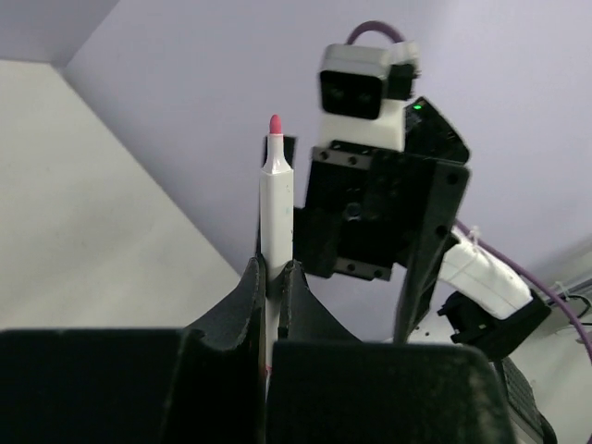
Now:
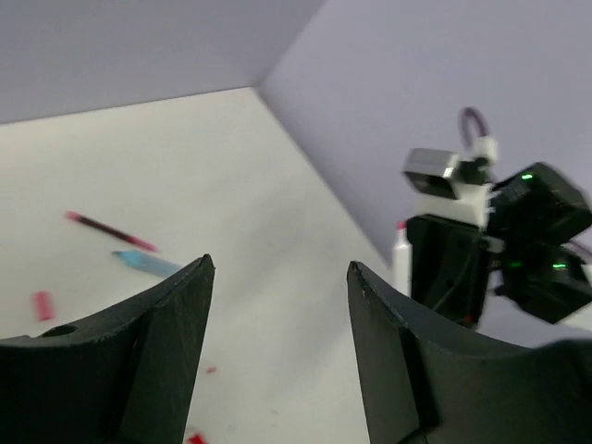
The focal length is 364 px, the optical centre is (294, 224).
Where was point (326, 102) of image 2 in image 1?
[149, 88]
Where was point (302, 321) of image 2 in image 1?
hidden
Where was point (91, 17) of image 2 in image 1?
out of view
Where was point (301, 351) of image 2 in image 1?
hidden
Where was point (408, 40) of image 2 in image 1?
[233, 27]
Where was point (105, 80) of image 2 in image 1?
out of view
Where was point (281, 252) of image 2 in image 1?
[100, 254]
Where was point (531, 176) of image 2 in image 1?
moved
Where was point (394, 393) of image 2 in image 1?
on the gripper
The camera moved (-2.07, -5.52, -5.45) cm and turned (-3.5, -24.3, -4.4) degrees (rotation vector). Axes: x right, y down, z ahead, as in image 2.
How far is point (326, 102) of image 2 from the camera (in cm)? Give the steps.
Match in image 1: (149, 88)
Lens distortion: small
Without the rotation = (149, 88) rotated by (3.5, 24.3, 4.4) degrees = (320, 67)
Disparity in y = 67 - 102 = -35 px
Pixels from centre = 67 - 224 = -157 px
Depth = (focal length * move down - pixels from centre * move ahead) / disparity = (364 * (-5.52) - (-157) * (-5.45)) / (-35) = (-2009.28 - 855.65) / (-35) = -2864.93 / (-35) = 81.9 cm
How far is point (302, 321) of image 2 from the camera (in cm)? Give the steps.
Match in image 1: hidden, so can't triangulate
Depth by eye: about 61.3 cm
